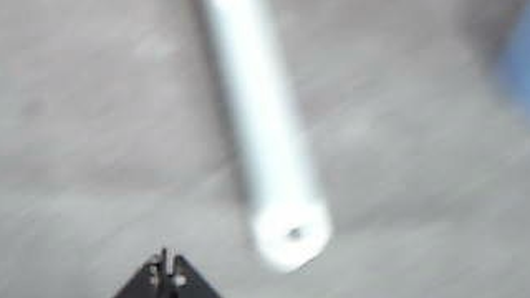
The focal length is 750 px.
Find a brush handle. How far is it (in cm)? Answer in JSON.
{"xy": [289, 207], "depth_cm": 24.8}
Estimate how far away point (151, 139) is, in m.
0.267
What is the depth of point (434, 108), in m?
0.333
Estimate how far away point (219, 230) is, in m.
0.247
